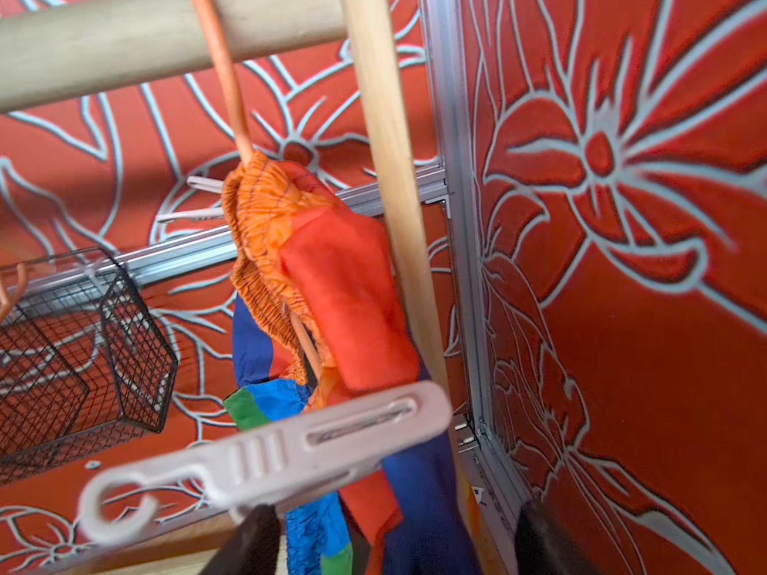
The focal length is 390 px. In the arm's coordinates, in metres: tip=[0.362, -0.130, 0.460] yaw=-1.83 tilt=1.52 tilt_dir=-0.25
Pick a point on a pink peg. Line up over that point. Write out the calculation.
Pink peg: pixel (287, 447)
Where the gripper would land: (401, 523)
Gap right in the image ≈ -0.018 m
Gap up in the image ≈ -0.002 m
Image right, in the arm's axes = (cos(yaw), sin(yaw)) = (cos(-1.83), sin(-1.83)) = (-0.256, -0.967)
Image up, in the arm's axes = (-sin(yaw), cos(yaw)) = (0.967, -0.256)
Move = gap right * image right + gap up * image up = -0.018 * (-0.256, -0.967) + (-0.002) * (0.967, -0.256) = (0.003, 0.018) m
New position = tip + move = (0.362, -0.130) + (0.003, 0.018) = (0.365, -0.112) m
Length of the move = sqrt(0.003^2 + 0.018^2) = 0.018 m
Lined up before moving (within 0.02 m)? 0.018 < 0.02, so yes
